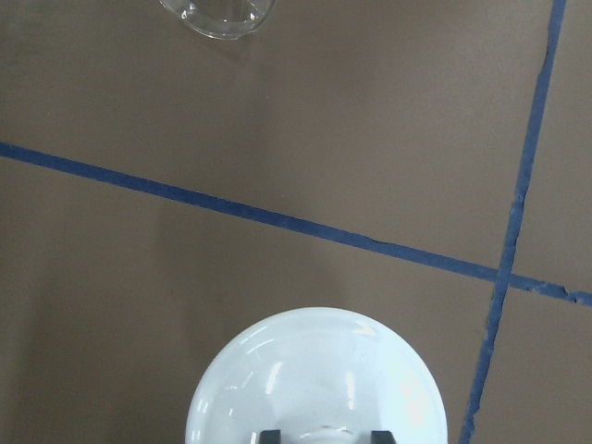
Prompt: How far into the scene is the spot at (362, 45), counting from the camera (cm)?
Response: 32.4

Prompt: Guess how far the spot at (311, 240) is from the lens. I need it in cm.
Response: 31.6

Prompt: Range to the spot at (314, 255) (cm)?
Response: 31.6

Prompt: Depth estimate for the spot at (22, 89), please. I need it in cm.
Response: 31.6

Prompt: How far into the scene is the spot at (345, 94), counting from the camera (cm)?
Response: 32.2

Prompt: how far is the spot at (311, 240) from the spot at (22, 89) in real life
I need it in cm.
Response: 24.0

